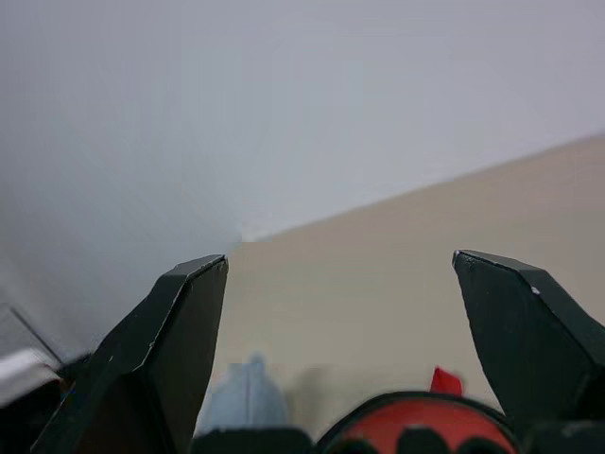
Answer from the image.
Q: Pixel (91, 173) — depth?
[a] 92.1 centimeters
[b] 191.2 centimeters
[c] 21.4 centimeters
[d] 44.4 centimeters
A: a
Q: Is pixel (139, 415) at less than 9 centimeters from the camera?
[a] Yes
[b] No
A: a
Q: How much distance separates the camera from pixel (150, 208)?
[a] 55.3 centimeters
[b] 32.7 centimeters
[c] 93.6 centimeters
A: c
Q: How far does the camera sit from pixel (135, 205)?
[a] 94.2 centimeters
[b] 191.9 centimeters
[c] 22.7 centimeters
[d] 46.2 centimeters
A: a
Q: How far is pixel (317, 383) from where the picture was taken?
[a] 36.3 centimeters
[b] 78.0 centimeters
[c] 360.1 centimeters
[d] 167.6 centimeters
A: a
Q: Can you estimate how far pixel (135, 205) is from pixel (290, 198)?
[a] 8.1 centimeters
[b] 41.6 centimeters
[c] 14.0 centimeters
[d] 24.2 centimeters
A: b
